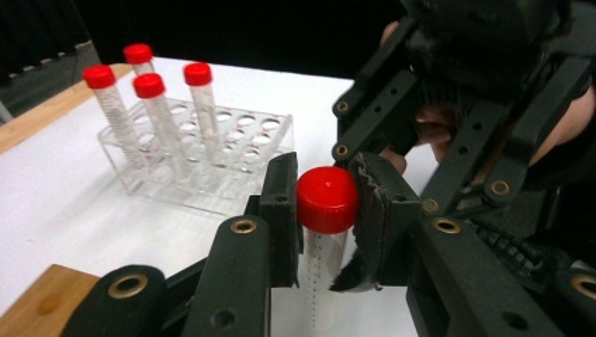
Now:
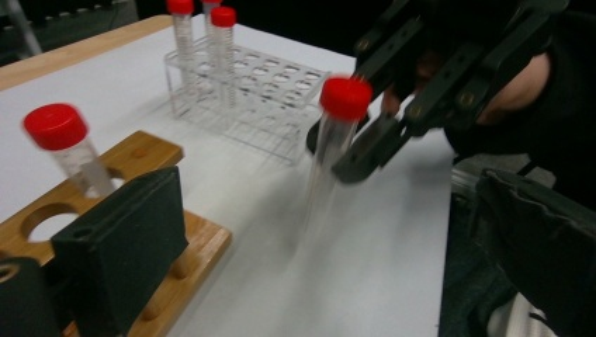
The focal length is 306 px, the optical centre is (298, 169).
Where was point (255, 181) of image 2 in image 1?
hidden
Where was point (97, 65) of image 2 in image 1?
[40, 143]
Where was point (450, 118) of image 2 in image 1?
moved
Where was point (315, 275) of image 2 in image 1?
out of view
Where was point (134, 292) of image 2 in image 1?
on the gripper
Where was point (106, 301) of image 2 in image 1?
on the gripper
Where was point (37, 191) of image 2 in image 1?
out of view
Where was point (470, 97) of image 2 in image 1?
moved
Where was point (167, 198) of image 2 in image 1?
on the gripper
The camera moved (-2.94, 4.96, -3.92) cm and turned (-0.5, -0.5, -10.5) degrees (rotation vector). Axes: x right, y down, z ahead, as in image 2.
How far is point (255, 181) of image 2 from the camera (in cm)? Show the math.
Same point in image 1: hidden, so can't triangulate
Depth ≈ 29.5 cm
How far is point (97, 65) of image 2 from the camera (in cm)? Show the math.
Same point in image 1: (40, 143)
Lens distortion: small
With the camera's turn undone = (40, 143) rotated by (0.5, 0.5, 10.5) degrees = (53, 94)
Disparity in x = 53 - 97 = -44 px
Pixels from centre = 53 - 298 = -245 px
Depth = (focal length × move right - pixels from centre × move ahead) / disparity = (306 × (-2.94) - (-245) × (-3.92)) / (-44) = (-899.64 - 960.4) / (-44) = -1860.04 / (-44) = 42.3 cm
